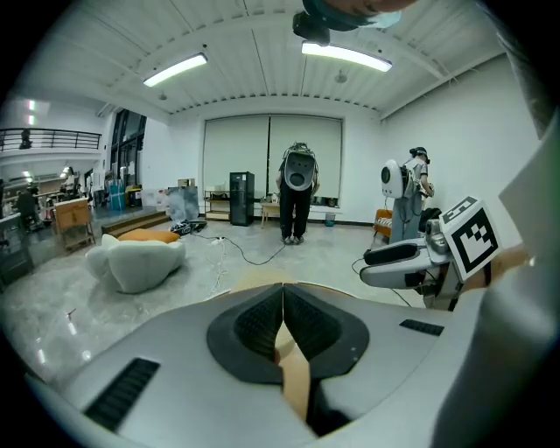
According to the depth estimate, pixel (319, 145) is 2.95 meters from the camera.
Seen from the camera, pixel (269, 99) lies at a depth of 2.51 meters.
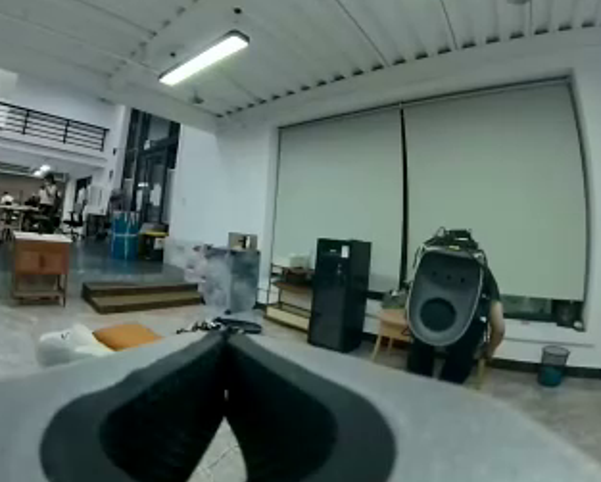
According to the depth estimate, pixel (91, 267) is 3.75 meters from the camera.
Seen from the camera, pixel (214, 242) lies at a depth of 4.76 meters.
